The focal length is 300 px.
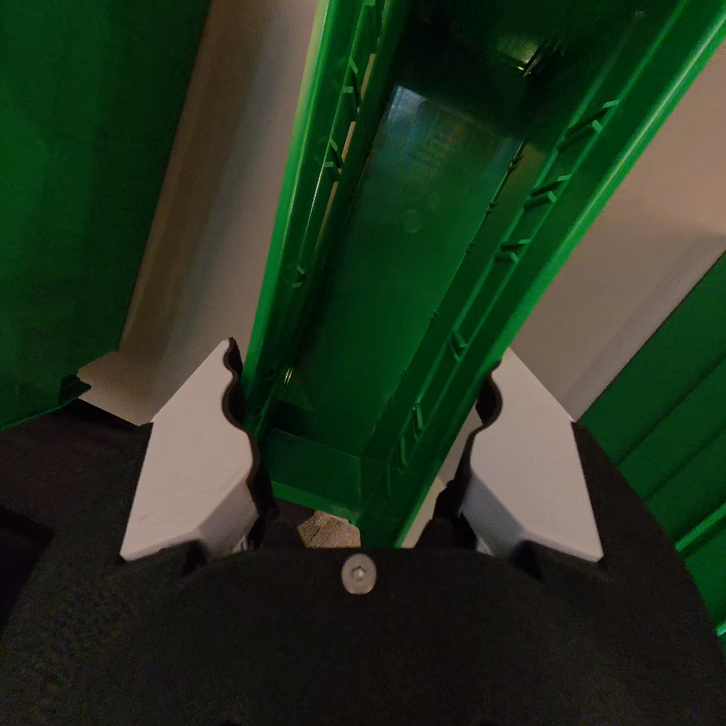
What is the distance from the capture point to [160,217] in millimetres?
191

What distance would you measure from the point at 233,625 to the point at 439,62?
0.22m

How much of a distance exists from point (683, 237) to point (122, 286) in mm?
352

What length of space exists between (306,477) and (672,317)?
10.37 inches

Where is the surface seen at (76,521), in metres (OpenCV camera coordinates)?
(-0.056, 0.031, 0.060)

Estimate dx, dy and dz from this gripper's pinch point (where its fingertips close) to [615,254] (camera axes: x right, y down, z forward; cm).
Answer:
(15.9, -5.4, 4.1)

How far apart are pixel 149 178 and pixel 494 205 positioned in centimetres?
19.0

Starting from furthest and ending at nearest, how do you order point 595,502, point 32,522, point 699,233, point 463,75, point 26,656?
1. point 32,522
2. point 699,233
3. point 463,75
4. point 595,502
5. point 26,656

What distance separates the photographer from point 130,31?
11.9 centimetres

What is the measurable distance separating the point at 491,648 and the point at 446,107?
0.659 ft

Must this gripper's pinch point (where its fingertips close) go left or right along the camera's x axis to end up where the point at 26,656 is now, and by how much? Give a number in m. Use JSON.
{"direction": "left", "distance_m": 0.049}

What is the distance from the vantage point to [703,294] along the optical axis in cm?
18.9

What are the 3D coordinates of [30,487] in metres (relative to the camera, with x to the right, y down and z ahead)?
(-0.303, 0.113, 0.278)

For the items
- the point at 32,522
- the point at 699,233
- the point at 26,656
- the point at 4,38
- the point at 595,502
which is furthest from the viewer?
the point at 32,522

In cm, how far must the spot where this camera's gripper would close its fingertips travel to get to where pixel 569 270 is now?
14.8

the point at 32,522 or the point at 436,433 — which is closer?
the point at 436,433

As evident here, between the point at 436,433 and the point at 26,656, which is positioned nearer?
the point at 26,656

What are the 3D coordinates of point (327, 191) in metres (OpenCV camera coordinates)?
(-0.014, -0.070, 0.124)

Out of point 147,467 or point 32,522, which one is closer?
point 147,467

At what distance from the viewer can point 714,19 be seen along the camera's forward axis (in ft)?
0.24

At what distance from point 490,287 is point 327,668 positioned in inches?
4.91

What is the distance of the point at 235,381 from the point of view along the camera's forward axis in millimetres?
98

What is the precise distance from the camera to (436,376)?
0.15 meters

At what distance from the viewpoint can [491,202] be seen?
6.42 inches

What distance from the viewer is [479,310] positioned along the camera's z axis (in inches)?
5.00

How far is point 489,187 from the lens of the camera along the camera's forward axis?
162mm

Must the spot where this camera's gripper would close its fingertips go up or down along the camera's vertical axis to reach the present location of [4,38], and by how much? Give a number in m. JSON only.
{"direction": "up", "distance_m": 0.076}
